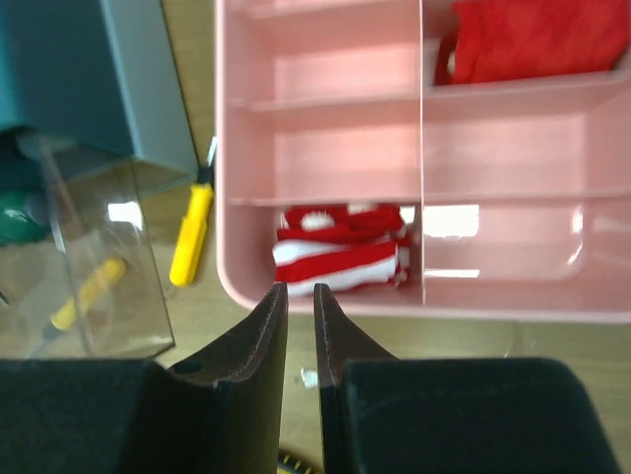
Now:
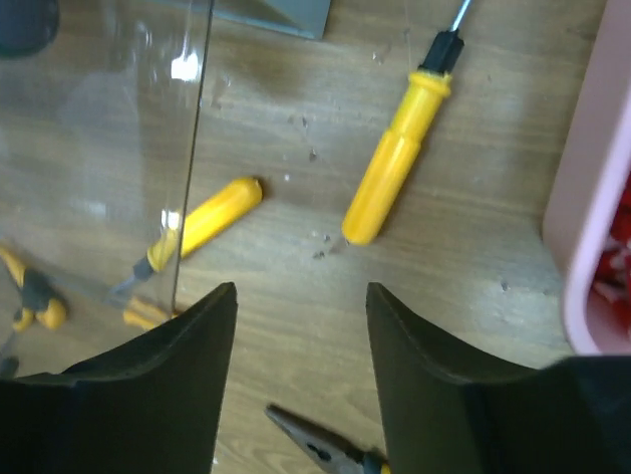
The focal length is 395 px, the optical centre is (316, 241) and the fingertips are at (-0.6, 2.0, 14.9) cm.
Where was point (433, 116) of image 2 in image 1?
[206, 207]
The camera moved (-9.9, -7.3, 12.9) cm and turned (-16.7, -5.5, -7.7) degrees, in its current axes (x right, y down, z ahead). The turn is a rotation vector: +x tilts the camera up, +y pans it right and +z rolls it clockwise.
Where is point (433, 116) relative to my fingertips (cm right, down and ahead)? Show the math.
Same point in image 1: (206, 207)
Lens distortion: small
With the camera's turn undone = (206, 207) rotated by (16.7, 5.5, 7.7) degrees = (253, 74)
Shift in x = 253 - 433 = -180 px
Pixels from centre = 253 - 316 = -63 px
Depth = (focal length * move right - pixels from centre * move ahead) / shift = (395 * (-9.9) - (-63) * 12.9) / (-180) = (-3910.5 - (-812.7)) / (-180) = -3097.8 / (-180) = 17.2 cm
Right of the camera = (x - centre x) * depth / focal length = (433 - 316) * 17.2 / 395 = 5.1 cm
Down from the camera = (y - centre y) * depth / focal length = (116 - 241) * 17.2 / 395 = -5.4 cm
Offset = (right, down, depth) - fingertips = (5.1, -5.4, 17.2) - (-0.6, 2.0, 14.9) = (5.7, -7.4, 2.3) cm
Would closing now pinch that exact spot? no
